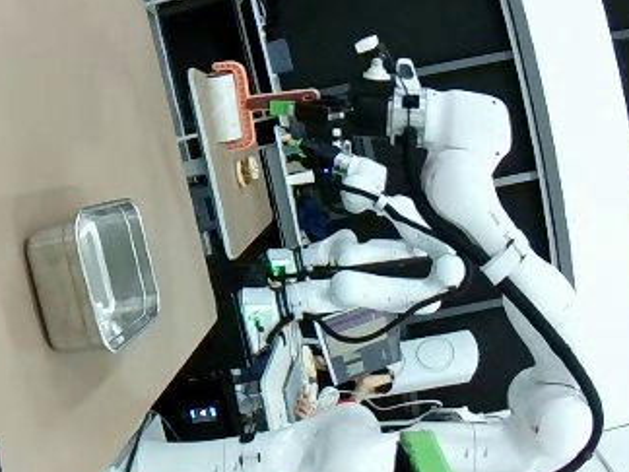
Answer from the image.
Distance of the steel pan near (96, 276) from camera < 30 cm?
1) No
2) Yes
1) No
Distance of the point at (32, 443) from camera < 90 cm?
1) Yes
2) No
1) Yes
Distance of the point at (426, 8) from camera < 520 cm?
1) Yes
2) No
1) Yes
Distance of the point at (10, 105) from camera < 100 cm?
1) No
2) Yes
2) Yes
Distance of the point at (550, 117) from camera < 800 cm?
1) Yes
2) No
1) Yes
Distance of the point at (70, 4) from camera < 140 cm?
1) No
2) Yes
2) Yes
